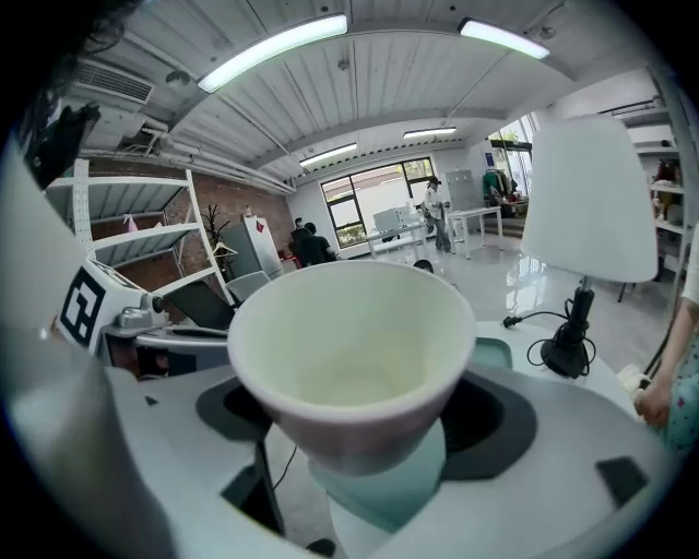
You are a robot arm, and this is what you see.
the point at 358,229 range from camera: 16 ft.
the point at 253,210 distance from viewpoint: 10 ft.
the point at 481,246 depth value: 9 ft.
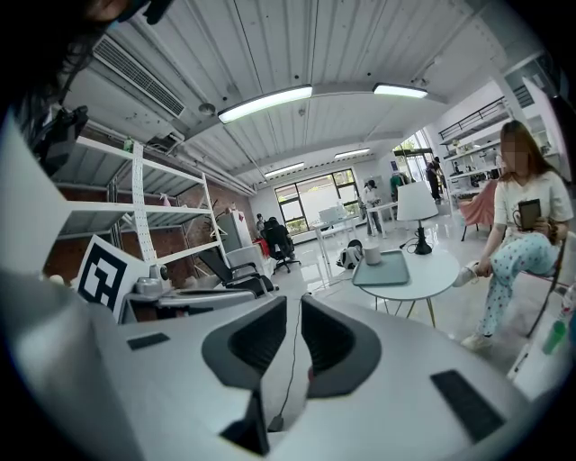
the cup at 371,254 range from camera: 2 ft.
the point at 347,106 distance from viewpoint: 7 ft.
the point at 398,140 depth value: 11 ft.
